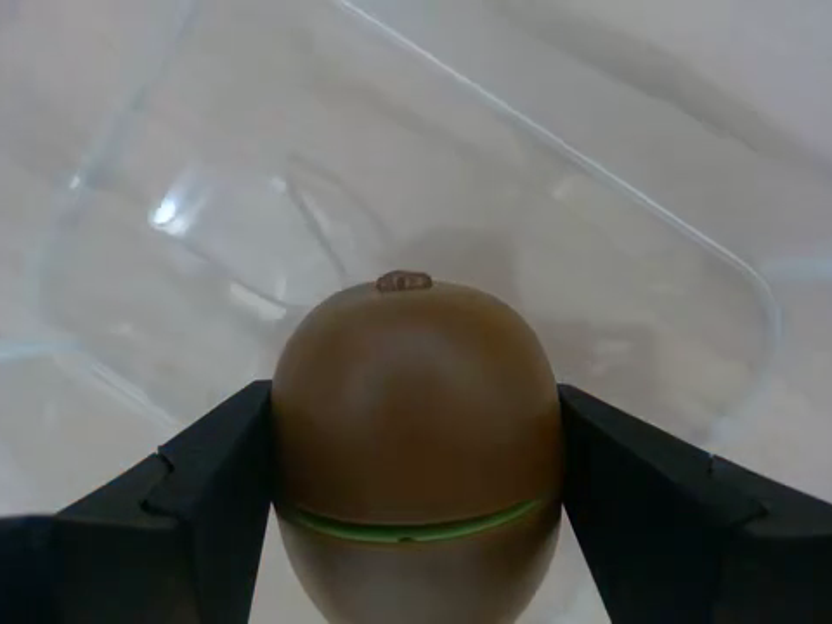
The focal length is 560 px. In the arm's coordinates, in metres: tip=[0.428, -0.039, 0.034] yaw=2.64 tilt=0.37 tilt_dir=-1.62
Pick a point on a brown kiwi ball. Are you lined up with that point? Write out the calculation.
Brown kiwi ball: at (416, 408)
Spot straight below the gripper: (425, 415)
Gap right in the image ≈ 0.001 m
Gap up in the image ≈ 0.005 m
Image right, in the arm's axes = (cos(yaw), sin(yaw)) = (cos(2.64), sin(2.64)) = (-0.877, 0.481)
Image up, in the arm's axes = (-sin(yaw), cos(yaw)) = (-0.481, -0.877)
Move = gap right × image right + gap up × image up = 0.001 × (-0.877, 0.481) + 0.005 × (-0.481, -0.877) = (-0.003, -0.004) m
Goal = tip + move = (0.428, -0.039) + (-0.003, -0.004) = (0.425, -0.043) m
Length of the move = √((-0.003)² + (-0.004)²) = 0.005 m
Lined up (within 0.02 m)? 0.005 < 0.02, so yes
